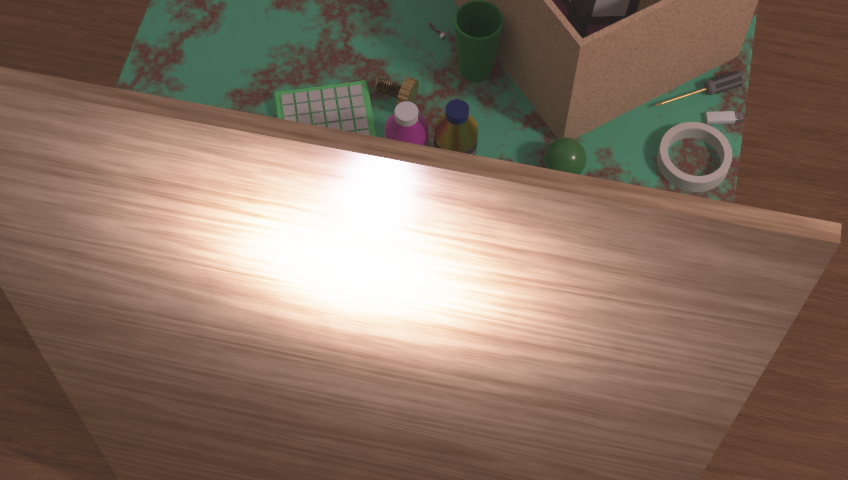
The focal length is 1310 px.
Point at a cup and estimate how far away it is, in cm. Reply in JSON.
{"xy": [472, 48], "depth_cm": 175.9}
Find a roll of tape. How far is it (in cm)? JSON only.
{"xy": [701, 134], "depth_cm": 178.5}
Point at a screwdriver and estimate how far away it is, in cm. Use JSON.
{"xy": [716, 85], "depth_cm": 181.4}
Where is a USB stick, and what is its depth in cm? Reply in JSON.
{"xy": [723, 117], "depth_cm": 180.2}
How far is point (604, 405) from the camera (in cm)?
151.9
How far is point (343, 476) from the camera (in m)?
1.960
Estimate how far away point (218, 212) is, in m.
1.306
